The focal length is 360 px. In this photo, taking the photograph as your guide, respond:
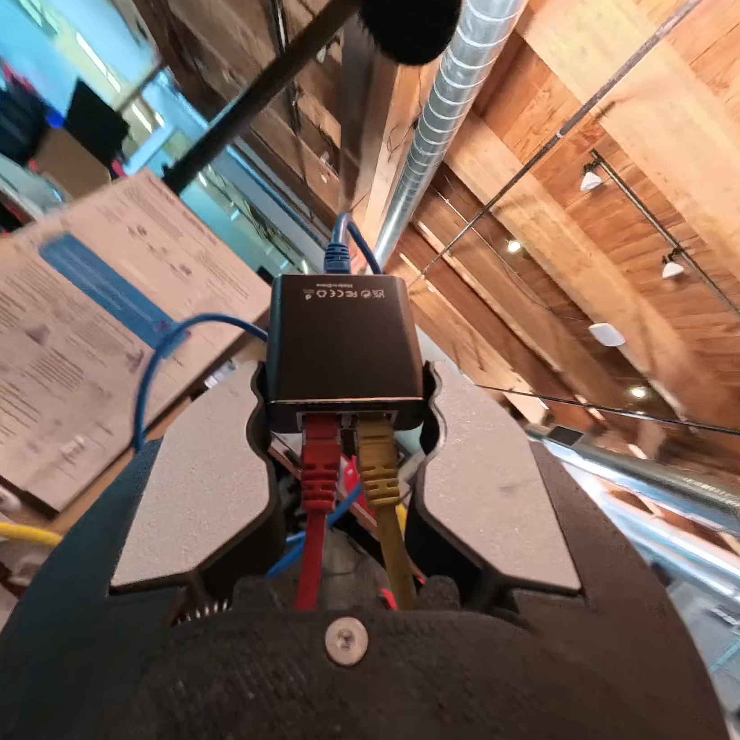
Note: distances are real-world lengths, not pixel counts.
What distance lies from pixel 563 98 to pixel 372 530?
292.7 cm

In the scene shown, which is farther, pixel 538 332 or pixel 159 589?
pixel 538 332

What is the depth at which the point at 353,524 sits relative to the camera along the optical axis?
5.828 ft

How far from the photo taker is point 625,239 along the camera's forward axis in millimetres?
3014

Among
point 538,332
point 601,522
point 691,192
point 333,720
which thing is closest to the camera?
point 333,720

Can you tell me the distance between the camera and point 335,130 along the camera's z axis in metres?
5.001

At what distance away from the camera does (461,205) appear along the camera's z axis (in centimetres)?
425.2

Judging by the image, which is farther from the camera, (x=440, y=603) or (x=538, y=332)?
(x=538, y=332)

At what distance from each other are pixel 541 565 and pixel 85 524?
0.084 metres

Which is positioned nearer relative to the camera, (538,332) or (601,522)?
(601,522)

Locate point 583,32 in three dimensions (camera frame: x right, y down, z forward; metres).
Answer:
(1.020, -1.628, 1.926)

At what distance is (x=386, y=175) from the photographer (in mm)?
3780

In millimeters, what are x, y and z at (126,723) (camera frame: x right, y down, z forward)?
(-29, 41, 39)

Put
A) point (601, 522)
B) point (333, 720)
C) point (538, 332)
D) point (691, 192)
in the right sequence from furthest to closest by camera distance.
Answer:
point (538, 332) > point (691, 192) > point (601, 522) > point (333, 720)

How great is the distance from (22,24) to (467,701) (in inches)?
302.31

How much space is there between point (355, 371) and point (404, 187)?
3.449 meters

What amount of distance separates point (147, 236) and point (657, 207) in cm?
320.7

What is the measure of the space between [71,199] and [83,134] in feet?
0.921

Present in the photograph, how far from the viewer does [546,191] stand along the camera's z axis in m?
3.190

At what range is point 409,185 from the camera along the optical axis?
311.0 centimetres

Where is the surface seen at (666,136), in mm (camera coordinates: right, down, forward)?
(1463, -1154, 1983)

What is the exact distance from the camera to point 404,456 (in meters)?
4.670

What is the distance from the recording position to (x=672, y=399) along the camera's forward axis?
3.404 m
